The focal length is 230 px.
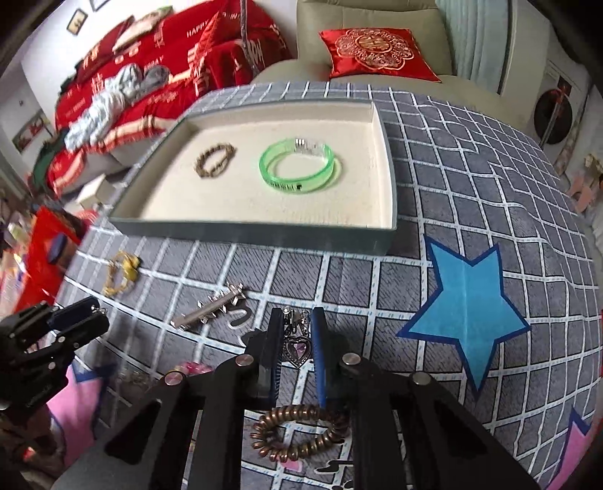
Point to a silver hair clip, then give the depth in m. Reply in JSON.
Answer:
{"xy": [209, 312], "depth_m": 0.164}

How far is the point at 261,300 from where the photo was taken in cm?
16.7

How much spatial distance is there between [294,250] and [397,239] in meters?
0.083

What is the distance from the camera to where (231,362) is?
7.3cm

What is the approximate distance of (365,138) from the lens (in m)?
0.243

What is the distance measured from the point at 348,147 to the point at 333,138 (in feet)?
0.084

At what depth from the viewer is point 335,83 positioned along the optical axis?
1.147 ft

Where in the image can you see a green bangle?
[300,166]

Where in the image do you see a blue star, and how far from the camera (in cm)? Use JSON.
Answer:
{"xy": [467, 309], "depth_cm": 13.8}

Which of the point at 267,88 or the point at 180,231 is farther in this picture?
the point at 267,88

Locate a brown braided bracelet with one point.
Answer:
(215, 161)

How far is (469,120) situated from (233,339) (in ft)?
1.545

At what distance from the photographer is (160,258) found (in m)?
0.199

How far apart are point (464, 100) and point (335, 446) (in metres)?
0.865

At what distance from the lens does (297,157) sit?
235mm

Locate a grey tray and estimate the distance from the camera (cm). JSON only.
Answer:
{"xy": [249, 231], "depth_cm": 17.0}

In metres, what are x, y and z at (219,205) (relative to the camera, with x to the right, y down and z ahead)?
(-0.074, -0.051, 0.216)

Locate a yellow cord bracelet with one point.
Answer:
(120, 273)

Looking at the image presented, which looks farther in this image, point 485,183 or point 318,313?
point 485,183

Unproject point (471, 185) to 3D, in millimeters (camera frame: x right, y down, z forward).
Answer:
(196, -80, 194)

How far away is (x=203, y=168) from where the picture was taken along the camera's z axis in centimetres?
25.1

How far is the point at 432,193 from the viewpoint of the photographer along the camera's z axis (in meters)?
0.193

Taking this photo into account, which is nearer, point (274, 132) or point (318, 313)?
point (318, 313)
